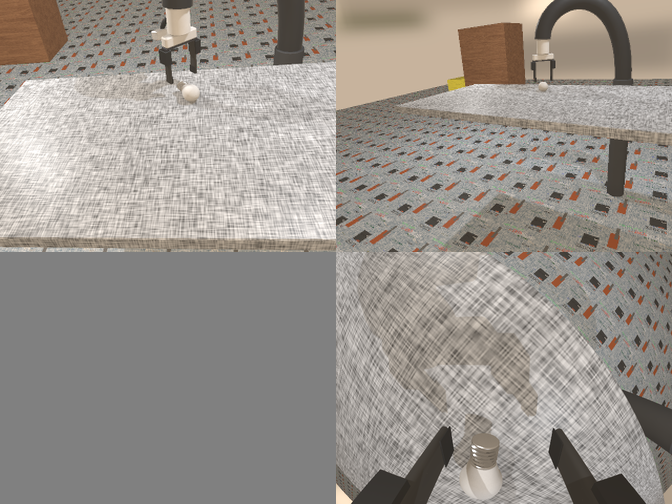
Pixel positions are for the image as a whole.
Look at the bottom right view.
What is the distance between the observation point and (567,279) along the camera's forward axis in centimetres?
68.2

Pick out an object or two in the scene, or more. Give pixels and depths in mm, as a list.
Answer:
- bulb [482,468]: 117 mm

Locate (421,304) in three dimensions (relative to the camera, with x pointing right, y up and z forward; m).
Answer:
(-0.085, 0.076, 0.127)

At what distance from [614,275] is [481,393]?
3.857 feet

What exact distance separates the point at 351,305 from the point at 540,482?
372mm

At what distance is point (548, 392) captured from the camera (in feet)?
0.464

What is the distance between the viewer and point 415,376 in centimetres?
13.9

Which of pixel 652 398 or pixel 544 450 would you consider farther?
pixel 652 398

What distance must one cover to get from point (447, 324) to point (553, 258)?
35.81 inches

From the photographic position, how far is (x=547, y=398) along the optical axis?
0.467ft

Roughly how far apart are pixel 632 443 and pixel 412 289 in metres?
0.358

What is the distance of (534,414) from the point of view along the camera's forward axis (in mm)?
145

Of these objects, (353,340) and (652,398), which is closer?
(353,340)

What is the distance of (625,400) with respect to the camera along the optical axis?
143 mm

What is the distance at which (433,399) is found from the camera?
0.143 m

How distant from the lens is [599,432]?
0.150m

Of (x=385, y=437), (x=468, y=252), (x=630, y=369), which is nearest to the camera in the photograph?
(x=468, y=252)

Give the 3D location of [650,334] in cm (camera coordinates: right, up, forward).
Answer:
(111.0, 32.8, 71.8)
